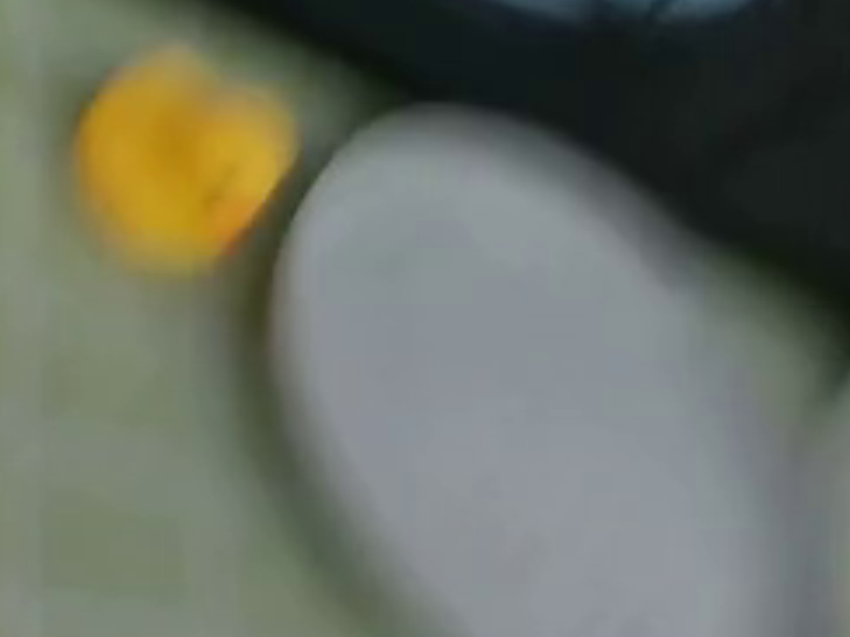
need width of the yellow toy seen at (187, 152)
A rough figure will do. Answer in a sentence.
That'd be about 0.05 m.

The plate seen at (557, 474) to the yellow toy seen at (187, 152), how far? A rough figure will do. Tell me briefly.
About 0.14 m, straight-line.

